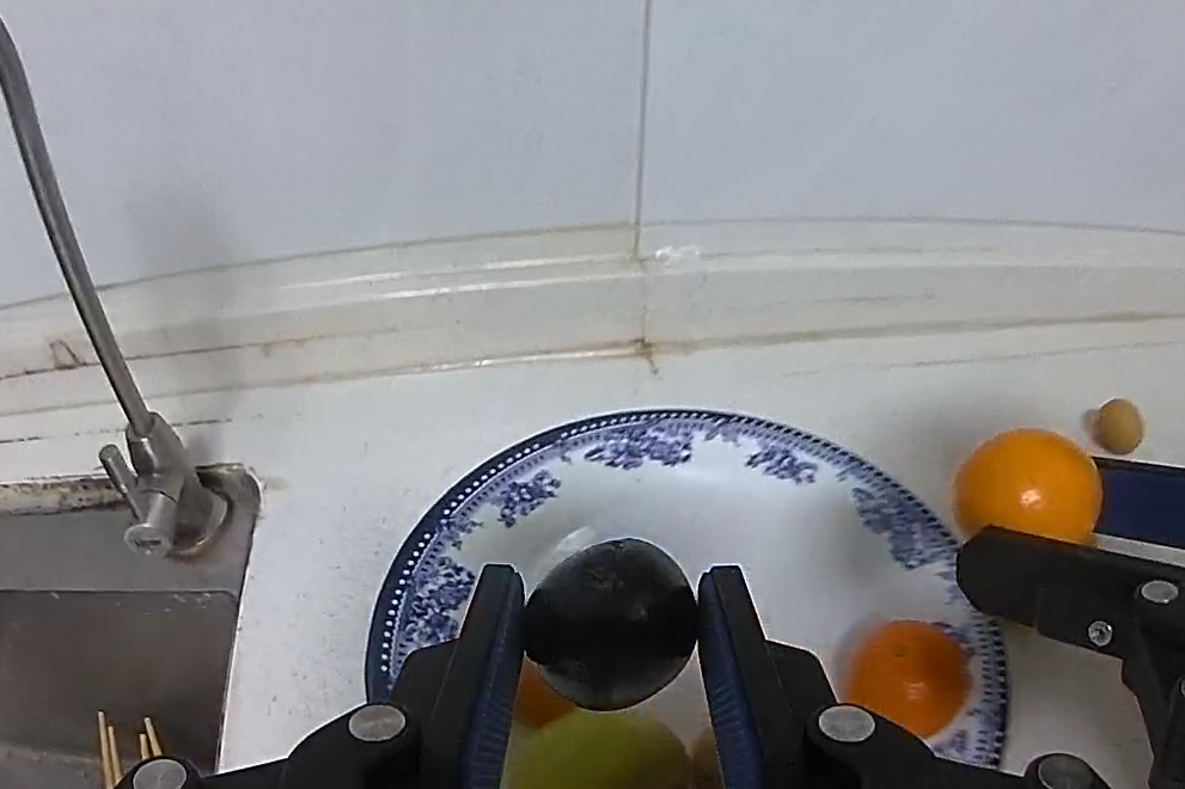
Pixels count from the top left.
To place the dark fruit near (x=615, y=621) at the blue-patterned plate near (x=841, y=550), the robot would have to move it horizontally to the right in the image.
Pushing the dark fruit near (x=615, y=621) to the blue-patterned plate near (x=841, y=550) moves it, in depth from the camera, farther
